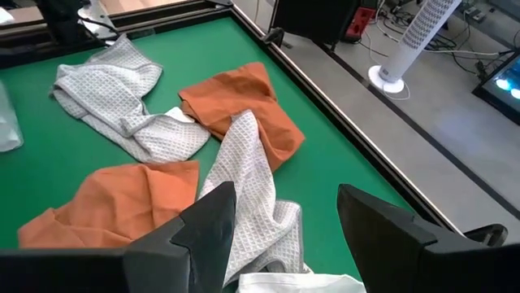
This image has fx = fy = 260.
> Quick one: lateral offset from the jaws to the whitish waffle towel at (247,179)?
3.8cm to the left
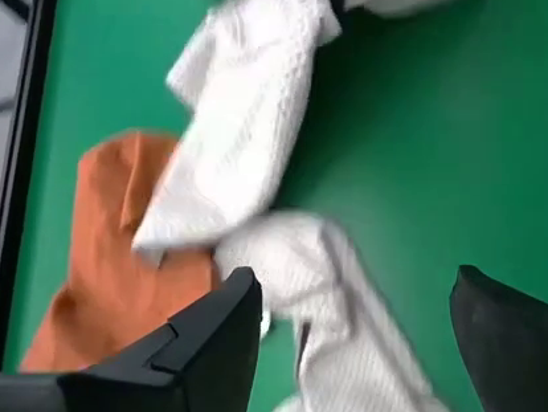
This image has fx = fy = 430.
> Quick one: lateral offset from the jaws to the white towel at (324,290)?
0.4cm to the left
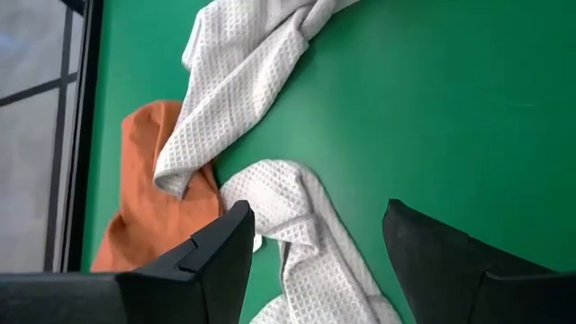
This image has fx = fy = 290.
> Quick one: lateral offset from the jaws to the small checked towel at (297,235)?
0.4cm to the left
